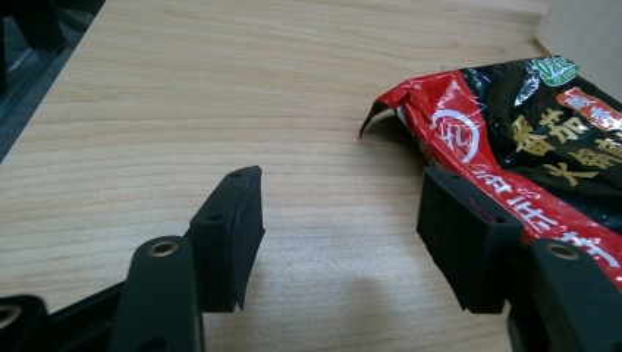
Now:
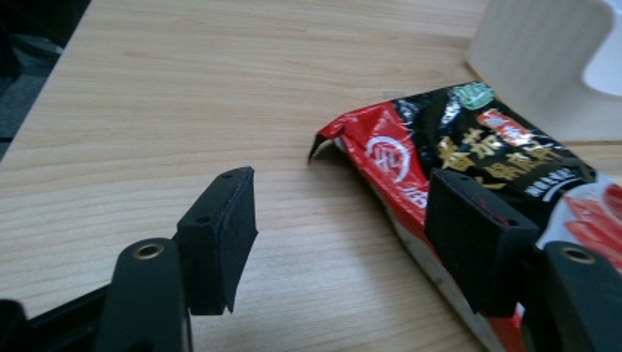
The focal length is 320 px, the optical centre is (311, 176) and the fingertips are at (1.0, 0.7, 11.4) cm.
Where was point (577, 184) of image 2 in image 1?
out of view
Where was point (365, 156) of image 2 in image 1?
[430, 130]
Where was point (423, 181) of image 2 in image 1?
[493, 164]
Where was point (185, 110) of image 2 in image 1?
[225, 73]
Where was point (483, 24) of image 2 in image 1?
[557, 0]
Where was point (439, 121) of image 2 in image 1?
[514, 96]
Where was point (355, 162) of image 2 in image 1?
[419, 135]
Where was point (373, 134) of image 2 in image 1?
[439, 106]
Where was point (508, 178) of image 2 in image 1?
[600, 166]
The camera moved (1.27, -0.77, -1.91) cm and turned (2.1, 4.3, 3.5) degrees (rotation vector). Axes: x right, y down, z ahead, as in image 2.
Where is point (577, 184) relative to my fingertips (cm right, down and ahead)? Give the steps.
Match in image 1: out of view, so can't triangulate
Depth ≈ 16.9 cm
Right of the camera ≈ 14.2 cm
Down from the camera ≈ 0.4 cm
Offset = (right, down, depth) − fingertips = (14.2, 0.4, 16.9) − (1.0, 0.7, 11.4) = (13.2, -0.3, 5.5) cm
Would closing now pinch that exact spot? no
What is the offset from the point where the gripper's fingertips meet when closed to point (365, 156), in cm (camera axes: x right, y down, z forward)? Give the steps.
Match in image 1: (430, 130)
Lens distortion: small
Without the rotation = (430, 130) rotated by (-2.1, -4.3, -3.5) degrees = (400, 137)
Disparity in x = 400 − 365 = 35 px
Pixels from centre = 400 − 311 = 89 px
Depth = (focal length × move right − pixels from centre × move ahead) ÷ disparity = (320 × 1.27 − 89 × (-1.91)) ÷ 35 = (406.4 − (-169.99)) ÷ 35 = 576.39 ÷ 35 = 16.5 cm
Right of the camera = (x − centre x) × depth ÷ focal length = (365 − 311) × 16.5 ÷ 320 = 2.8 cm
Down from the camera = (y − centre y) × depth ÷ focal length = (156 − 176) × 16.5 ÷ 320 = -1.0 cm
Offset = (right, down, depth) − fingertips = (2.8, -1.0, 16.5) − (1.0, 0.7, 11.4) = (1.8, -1.7, 5.1) cm
Would closing now pinch that exact spot? no
